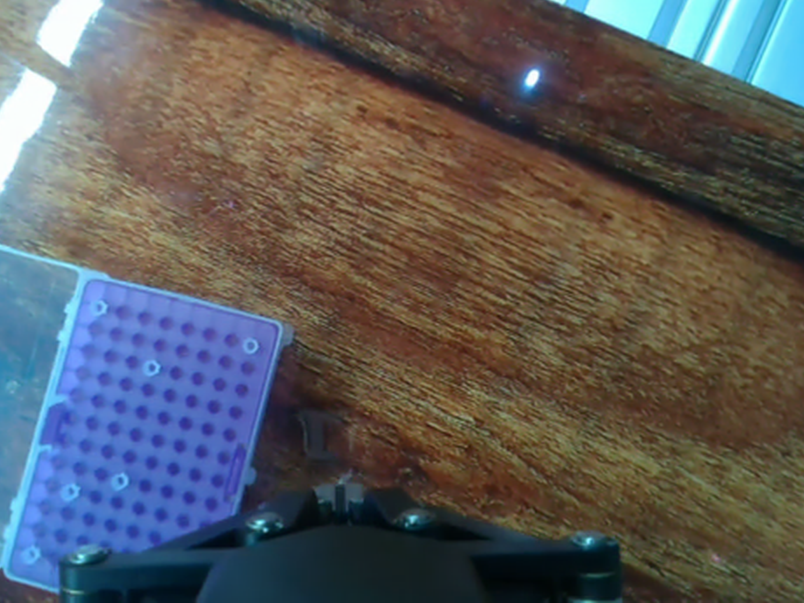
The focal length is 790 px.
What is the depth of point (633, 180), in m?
0.348
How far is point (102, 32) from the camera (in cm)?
36.6
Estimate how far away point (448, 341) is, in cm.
34.8
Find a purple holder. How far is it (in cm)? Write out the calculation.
Location: (137, 474)
Opposite edges: (41, 422), (250, 479)
Span in pixels = sqrt((250 - 41)^2 + (479 - 422)^2) = 217 px
Physical span: about 8.5 cm
Distance from the camera = focal length * physical span / span in pixels = 790 * 8.5 / 217 = 30.9 cm
